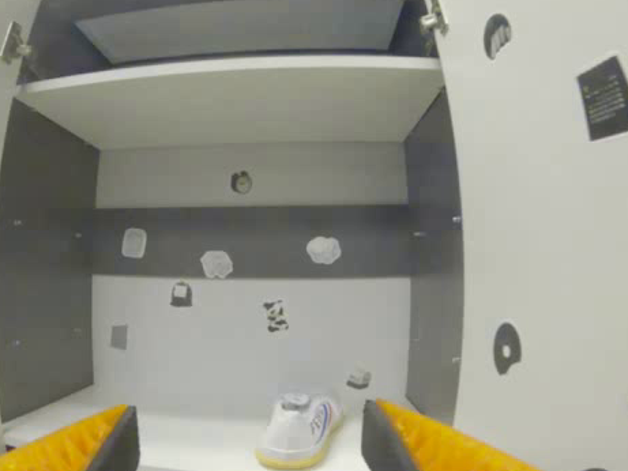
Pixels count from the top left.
Input: Report the depth value at the shelved shoe @ (300, 430).
Output: ~35.9 cm
Input: Compute the depth of the cabinet @ (232, 97) in camera coordinates.
Output: ~47.9 cm
Input: Depth to the surface at (322, 192), please.
Output: ~65.9 cm
Input: Is the camera closer to the surface at (75, 98) than to the surface at (559, 105)? True or false?
Output: false
Input: Can you see whether the surface at (435, 290) or the surface at (393, 311) is farther from the camera?
Output: the surface at (393, 311)
Input: What's the distance from my viewpoint to the shelf @ (191, 449)?
Output: ~39.9 cm
